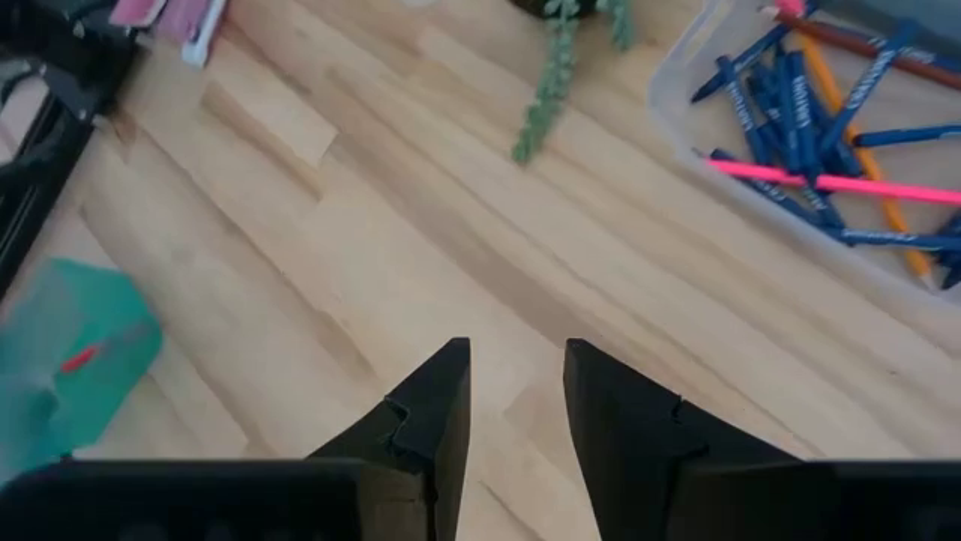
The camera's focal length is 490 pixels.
> Right or left: which way to slide the gripper toward the potted succulent?
Pretty sure it's right.
> Estimate the distance from the fingertips to the slim blue pen located at (796, 80). I need it in cm.
28.4 centimetres, roughly.
> How far do the fingertips need to slide left or right to match up with the pink stick located at (832, 182) in cm?
Best guess: 19.1 centimetres to the right.
> how far should the hand go to the side and up or down to be in front of the brown pencil
I need it in cm.
Correction is 19.2 centimetres to the right and 8.9 centimetres up.
> Report the depth value at the pink stick located at (832, 182). I need it in cm.
About 27.3 centimetres from the camera.
> Is moving up or moving down in the wrist cam view what aims the gripper at the potted succulent?
Up from the camera's view.
> How far away along the pointing direction is the potted succulent from the gripper fingertips in cm?
28.2 centimetres along the approach axis.
